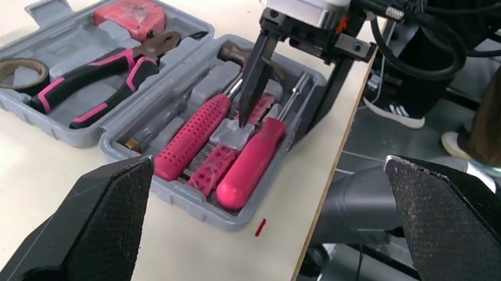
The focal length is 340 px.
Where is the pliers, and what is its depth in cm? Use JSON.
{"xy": [85, 78], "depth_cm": 28.2}
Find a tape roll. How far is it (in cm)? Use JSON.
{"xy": [18, 72], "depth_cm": 27.5}
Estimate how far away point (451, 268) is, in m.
0.071
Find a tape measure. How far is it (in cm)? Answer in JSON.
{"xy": [130, 14], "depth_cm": 34.4}
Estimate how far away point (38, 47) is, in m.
0.296
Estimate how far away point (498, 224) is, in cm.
6.2
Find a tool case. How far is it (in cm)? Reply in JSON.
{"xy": [15, 99], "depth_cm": 24.6}
